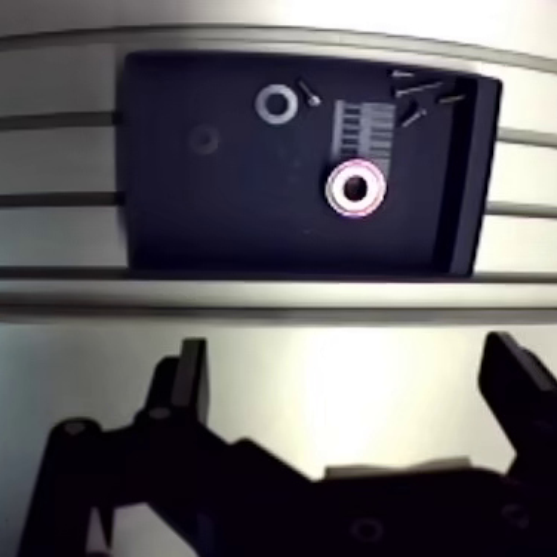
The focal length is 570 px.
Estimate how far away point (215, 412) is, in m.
0.398
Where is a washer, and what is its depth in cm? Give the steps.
Location: (273, 89)
Endpoints: (261, 89), (291, 118)
Size in the image = √((291 − 261)² + (118 − 89)²) = 42 px
True size ≈ 2.3 cm
Distance from the camera = focal length × true size ÷ size in the image = 570 × 2.3 ÷ 42 = 31.2 cm
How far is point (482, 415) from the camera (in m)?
0.409
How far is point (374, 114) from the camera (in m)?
0.315
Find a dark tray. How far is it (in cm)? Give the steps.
Location: (228, 214)
Endpoints: (303, 275), (310, 58)
Size in the image = √((310 − 303)² + (275 − 58)²) = 217 px
True size ≈ 13.0 cm
Distance from the camera = focal length × true size ÷ size in the image = 570 × 13.0 ÷ 217 = 34.1 cm
